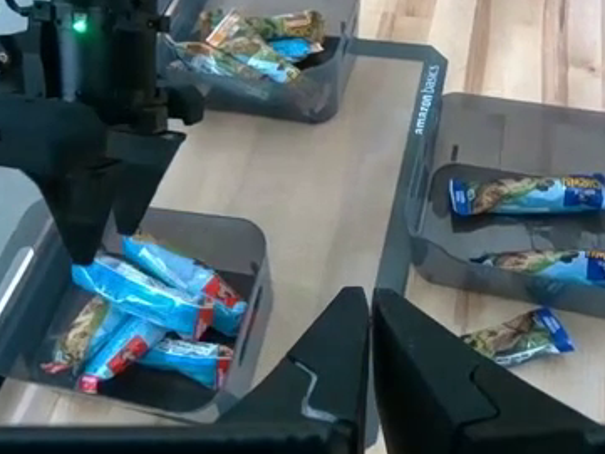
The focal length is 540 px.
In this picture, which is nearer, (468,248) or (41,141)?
(41,141)

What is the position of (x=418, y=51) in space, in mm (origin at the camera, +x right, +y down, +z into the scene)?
(122, -186, 565)

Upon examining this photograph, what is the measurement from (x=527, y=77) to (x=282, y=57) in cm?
24.3

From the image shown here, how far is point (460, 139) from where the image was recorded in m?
0.476

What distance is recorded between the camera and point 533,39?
0.553 m

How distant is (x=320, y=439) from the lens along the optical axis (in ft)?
0.114

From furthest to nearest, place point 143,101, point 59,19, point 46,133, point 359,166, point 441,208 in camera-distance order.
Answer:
point 359,166 → point 441,208 → point 143,101 → point 59,19 → point 46,133

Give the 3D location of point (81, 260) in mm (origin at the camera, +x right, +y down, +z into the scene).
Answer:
(-129, 19, 320)

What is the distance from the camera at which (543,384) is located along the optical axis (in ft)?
1.260

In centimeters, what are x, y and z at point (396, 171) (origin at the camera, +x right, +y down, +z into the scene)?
(8.6, -5.0, 49.2)

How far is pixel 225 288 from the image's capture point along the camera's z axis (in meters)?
0.410

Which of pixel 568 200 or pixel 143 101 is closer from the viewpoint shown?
pixel 143 101

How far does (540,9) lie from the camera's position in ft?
1.884

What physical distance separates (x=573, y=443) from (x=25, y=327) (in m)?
0.463

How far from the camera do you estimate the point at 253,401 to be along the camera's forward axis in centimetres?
6.4

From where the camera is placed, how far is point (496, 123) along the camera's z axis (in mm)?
454

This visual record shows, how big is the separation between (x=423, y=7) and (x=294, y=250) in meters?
0.329

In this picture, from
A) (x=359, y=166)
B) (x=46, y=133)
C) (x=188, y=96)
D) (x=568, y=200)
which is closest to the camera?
(x=46, y=133)

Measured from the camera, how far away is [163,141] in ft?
1.091

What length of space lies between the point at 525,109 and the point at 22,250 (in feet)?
1.353

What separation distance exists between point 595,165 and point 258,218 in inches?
11.46

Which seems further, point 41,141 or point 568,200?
point 568,200

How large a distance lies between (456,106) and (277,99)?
0.168 m
